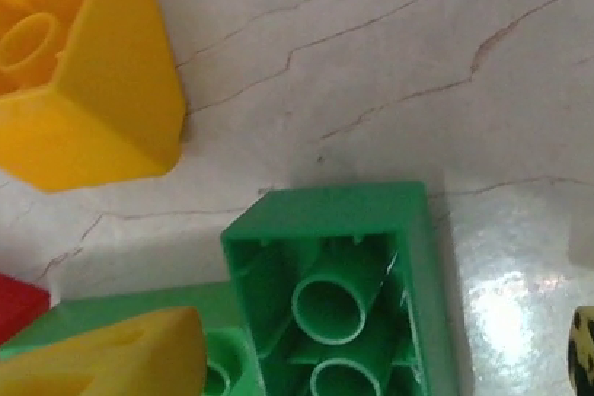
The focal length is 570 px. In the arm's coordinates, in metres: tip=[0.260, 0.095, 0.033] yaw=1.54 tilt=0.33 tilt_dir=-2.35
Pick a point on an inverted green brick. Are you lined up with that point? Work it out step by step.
Inverted green brick: at (354, 323)
Going straight down, the gripper lands at: (400, 300)
Error right in the picture ~ -0.006 m
Error up in the picture ~ 0.001 m
Picture right, in the arm's axes = (cos(yaw), sin(yaw)) = (cos(1.54), sin(1.54)) = (0.031, 1.000)
Picture up, in the arm's axes = (-sin(yaw), cos(yaw)) = (-1.000, 0.031)
Move = error right * picture right + error up * picture up = -0.006 * (0.031, 1.000) + 0.001 * (-1.000, 0.031) = (-0.001, -0.006) m
Target = tip + move = (0.260, 0.095) + (-0.001, -0.006) = (0.259, 0.089) m
Length of the move = sqrt((-0.001)**2 + (-0.006)**2) = 0.006 m
Lined up (within 0.02 m)? 0.006 < 0.02, so yes
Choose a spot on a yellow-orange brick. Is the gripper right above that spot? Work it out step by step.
Yellow-orange brick: at (63, 76)
Going straight down, the gripper lands at: (400, 300)
Error right in the picture ~ -0.049 m
Error up in the picture ~ 0.044 m
Picture right, in the arm's axes = (cos(yaw), sin(yaw)) = (cos(1.54), sin(1.54)) = (0.031, 1.000)
Picture up, in the arm's axes = (-sin(yaw), cos(yaw)) = (-1.000, 0.031)
Move = error right * picture right + error up * picture up = -0.049 * (0.031, 1.000) + 0.044 * (-1.000, 0.031) = (-0.046, -0.048) m
Target = tip + move = (0.260, 0.095) + (-0.046, -0.048) = (0.214, 0.047) m
Length of the move = sqrt((-0.046)**2 + (-0.048)**2) = 0.066 m
Lined up (within 0.02 m)? 0.066 >= 0.02, so no
